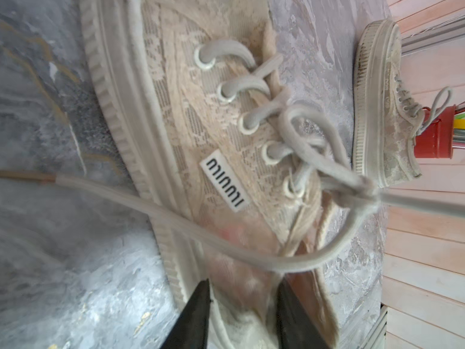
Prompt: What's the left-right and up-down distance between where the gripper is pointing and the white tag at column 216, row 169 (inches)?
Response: Slide 0.5 inches left and 1.9 inches up.

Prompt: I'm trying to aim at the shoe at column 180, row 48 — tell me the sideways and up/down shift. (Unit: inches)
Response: 1.1 inches left and 3.7 inches up should do it.

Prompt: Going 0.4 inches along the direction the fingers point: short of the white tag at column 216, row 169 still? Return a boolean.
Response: true

